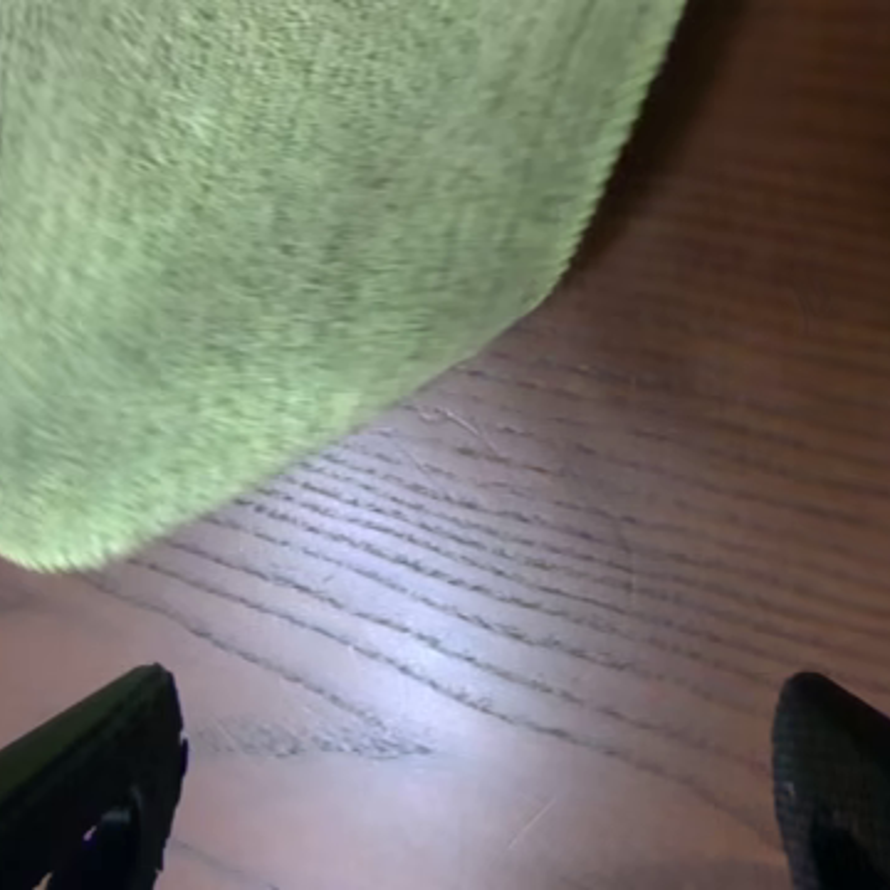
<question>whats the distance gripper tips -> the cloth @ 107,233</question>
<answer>5.1 in in a straight line.</answer>
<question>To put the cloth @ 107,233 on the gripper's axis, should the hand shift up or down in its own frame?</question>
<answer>Move up.</answer>
